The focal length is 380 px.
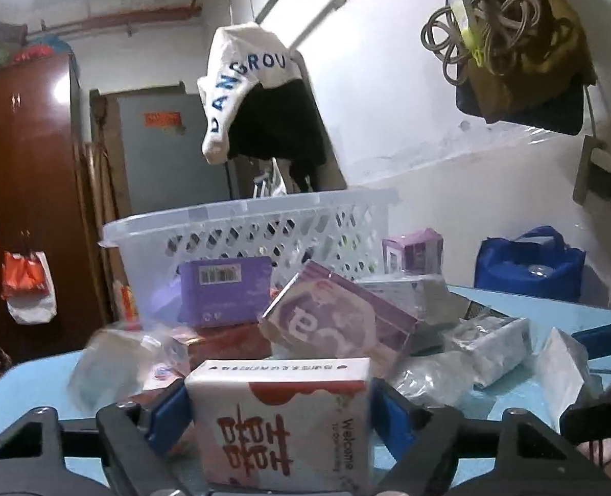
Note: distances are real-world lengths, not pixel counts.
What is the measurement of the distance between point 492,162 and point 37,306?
2401 millimetres

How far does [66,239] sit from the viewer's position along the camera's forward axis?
6.712 ft

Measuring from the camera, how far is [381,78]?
113.1cm

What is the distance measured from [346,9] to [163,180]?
1.904 m

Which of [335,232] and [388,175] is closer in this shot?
[335,232]

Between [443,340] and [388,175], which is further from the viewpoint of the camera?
[388,175]

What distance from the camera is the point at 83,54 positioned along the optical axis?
252.4 cm

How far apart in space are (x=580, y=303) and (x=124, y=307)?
2479mm

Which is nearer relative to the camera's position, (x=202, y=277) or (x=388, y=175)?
(x=202, y=277)

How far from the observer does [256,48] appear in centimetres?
143.4

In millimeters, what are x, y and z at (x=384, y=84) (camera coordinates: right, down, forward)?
(257, -528, 1124)

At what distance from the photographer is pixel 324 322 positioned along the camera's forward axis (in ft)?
0.613

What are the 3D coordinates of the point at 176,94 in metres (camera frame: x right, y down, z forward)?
(-0.993, -1.256, 2.743)

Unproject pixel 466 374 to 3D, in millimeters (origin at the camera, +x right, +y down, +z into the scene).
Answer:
(88, 66, 185)

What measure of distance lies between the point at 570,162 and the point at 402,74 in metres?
0.588

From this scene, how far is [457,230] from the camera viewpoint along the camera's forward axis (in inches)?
38.26

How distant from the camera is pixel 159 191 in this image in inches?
103.27

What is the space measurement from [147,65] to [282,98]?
6.597 feet

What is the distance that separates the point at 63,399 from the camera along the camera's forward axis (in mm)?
244

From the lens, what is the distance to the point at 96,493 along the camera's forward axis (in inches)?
1.92

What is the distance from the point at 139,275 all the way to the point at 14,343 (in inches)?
93.90

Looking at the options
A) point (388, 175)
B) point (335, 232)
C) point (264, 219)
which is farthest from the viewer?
point (388, 175)

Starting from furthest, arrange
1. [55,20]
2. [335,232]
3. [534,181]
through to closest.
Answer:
[55,20] → [534,181] → [335,232]
